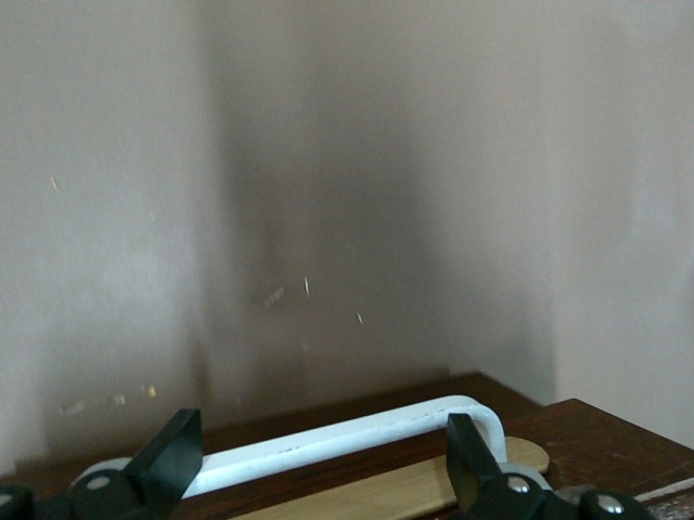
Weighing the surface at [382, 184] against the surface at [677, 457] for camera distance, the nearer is the surface at [677, 457].
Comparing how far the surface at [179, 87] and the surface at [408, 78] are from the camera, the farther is the surface at [408, 78].
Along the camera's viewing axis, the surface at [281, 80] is 288 mm out.
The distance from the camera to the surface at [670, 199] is 400 mm.
